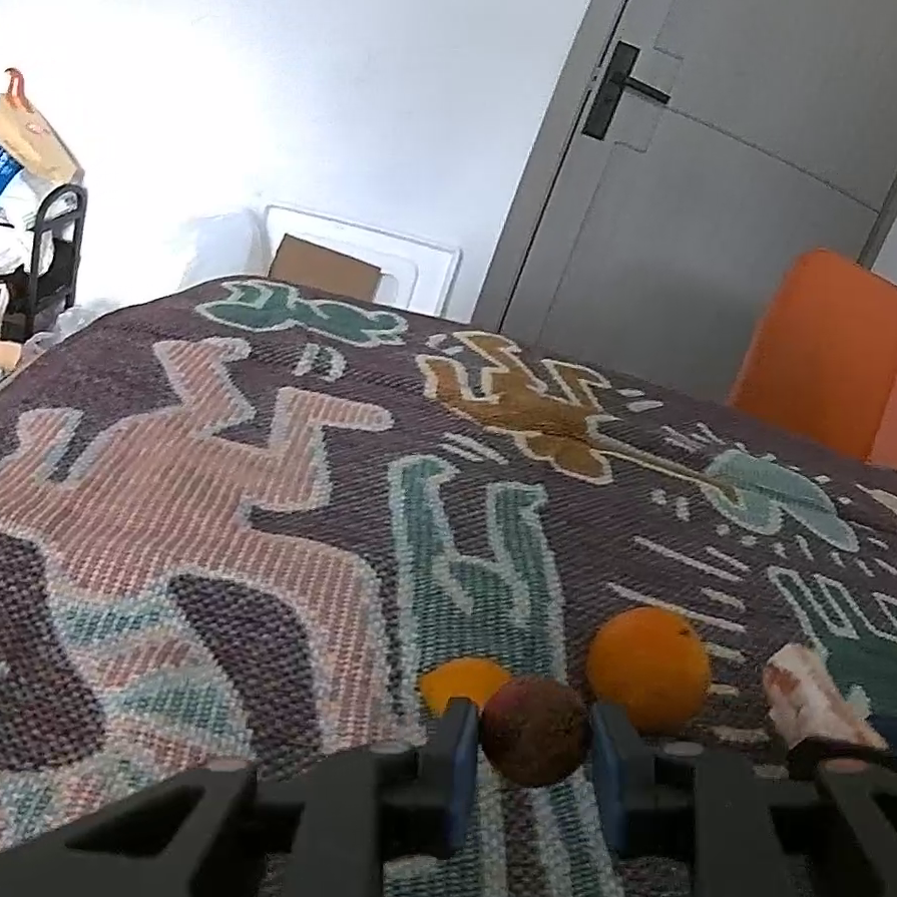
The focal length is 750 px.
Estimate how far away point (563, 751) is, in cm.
13.7
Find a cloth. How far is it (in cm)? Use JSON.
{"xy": [239, 509], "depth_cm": 25.4}
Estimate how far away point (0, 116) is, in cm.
114.7
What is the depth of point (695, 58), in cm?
138.6
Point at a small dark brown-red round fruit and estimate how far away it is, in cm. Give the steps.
Pixel: (534, 722)
Opposite edges: (534, 677), (534, 786)
Span in pixels = 786 - 677 = 109 px
Real span: about 2.2 cm
Distance = focal length * real span / span in pixels = 750 * 2.2 / 109 = 15.1 cm
